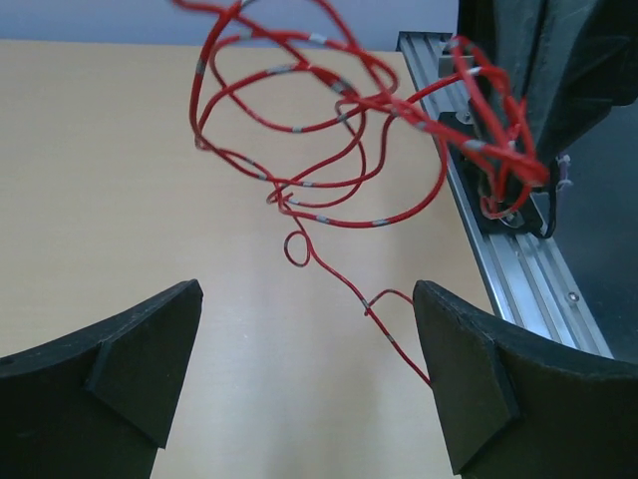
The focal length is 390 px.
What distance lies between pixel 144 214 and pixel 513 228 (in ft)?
1.26

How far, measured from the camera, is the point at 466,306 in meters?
0.11

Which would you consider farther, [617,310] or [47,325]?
[617,310]

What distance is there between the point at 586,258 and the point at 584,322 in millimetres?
89

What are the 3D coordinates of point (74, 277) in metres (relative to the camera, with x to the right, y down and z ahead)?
(-0.223, 0.029, 0.347)

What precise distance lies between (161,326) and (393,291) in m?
0.28

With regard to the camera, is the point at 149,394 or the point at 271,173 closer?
the point at 149,394

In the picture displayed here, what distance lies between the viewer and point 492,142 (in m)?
0.12

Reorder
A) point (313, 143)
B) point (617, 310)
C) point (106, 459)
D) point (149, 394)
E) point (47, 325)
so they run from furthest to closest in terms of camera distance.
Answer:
point (313, 143)
point (617, 310)
point (47, 325)
point (149, 394)
point (106, 459)

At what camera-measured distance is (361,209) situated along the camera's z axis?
42.2 cm

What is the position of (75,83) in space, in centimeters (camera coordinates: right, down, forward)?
(-32.8, -21.5, 51.2)

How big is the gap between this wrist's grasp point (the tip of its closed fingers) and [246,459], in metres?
0.19

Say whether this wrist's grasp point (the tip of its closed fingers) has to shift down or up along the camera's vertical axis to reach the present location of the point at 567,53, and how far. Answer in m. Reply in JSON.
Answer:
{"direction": "up", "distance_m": 0.069}

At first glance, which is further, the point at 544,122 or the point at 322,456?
the point at 322,456

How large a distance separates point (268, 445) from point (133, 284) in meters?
0.18

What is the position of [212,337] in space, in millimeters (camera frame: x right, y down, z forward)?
(-91, 77, 326)

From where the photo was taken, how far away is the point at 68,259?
14.09 inches

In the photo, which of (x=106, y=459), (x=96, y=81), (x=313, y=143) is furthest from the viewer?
(x=96, y=81)

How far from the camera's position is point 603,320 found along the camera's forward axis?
0.36m

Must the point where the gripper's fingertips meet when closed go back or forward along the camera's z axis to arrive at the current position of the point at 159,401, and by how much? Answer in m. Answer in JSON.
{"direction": "back", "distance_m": 0.036}

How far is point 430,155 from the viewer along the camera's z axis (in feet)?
1.58

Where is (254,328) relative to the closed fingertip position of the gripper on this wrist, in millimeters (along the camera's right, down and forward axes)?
(-52, 55, 184)

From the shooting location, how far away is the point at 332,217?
0.41 m

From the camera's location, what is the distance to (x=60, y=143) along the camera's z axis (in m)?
0.45

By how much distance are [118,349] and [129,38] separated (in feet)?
2.15

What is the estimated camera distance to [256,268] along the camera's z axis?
368mm

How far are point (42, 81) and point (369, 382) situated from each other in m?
0.56
